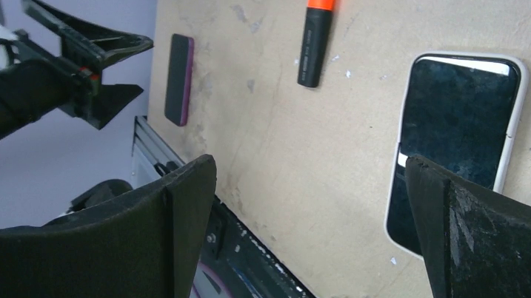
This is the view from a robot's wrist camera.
Q: Horizontal alignment with the phone at 457,130 requires moving which way, left or right?
A: left
B: right
A: B: right
Q: Approach-axis distance from fingertips to the phone at 457,130, please.
A: 5.0cm
B: 8.8cm
C: 2.8cm
D: 1.6cm
A: A: 5.0cm
